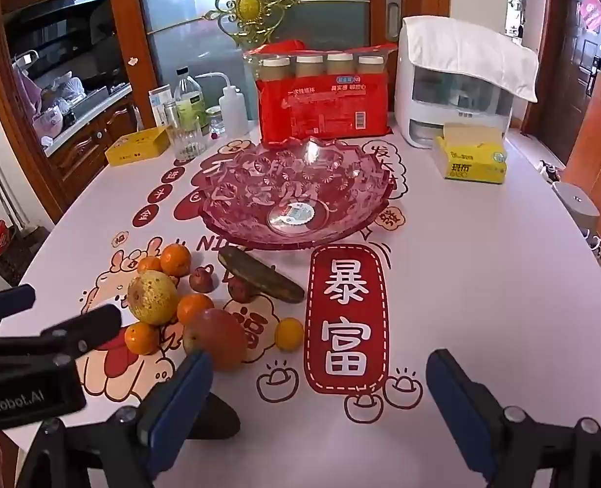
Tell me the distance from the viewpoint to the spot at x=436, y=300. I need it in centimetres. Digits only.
33.6
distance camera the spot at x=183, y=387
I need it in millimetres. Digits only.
87
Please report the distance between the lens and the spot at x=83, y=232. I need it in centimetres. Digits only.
50.9
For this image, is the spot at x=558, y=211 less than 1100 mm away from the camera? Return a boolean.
true
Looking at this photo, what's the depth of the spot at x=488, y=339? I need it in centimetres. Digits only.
29.0
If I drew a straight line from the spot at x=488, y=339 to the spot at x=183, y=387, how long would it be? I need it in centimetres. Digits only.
33.7
